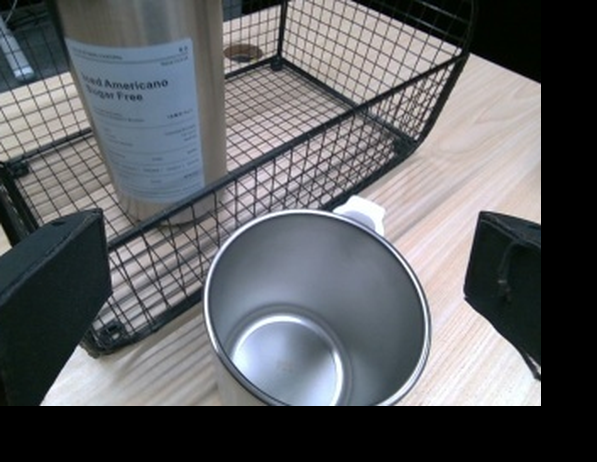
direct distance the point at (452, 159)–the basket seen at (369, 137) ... 8.1 centimeters.
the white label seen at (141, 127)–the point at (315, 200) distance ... 15.8 centimeters.
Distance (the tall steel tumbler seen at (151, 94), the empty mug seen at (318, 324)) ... 16.5 centimeters.
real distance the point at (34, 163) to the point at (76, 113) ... 7.4 centimeters.
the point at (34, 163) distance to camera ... 31.0 centimeters.
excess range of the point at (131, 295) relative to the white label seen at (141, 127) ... 4.6 centimeters.
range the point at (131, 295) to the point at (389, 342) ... 16.5 centimeters.
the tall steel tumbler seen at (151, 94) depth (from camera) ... 18.1 centimeters.
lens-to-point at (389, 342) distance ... 17.2 centimeters.
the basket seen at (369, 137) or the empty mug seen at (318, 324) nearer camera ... The empty mug.
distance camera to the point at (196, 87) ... 19.2 centimeters.
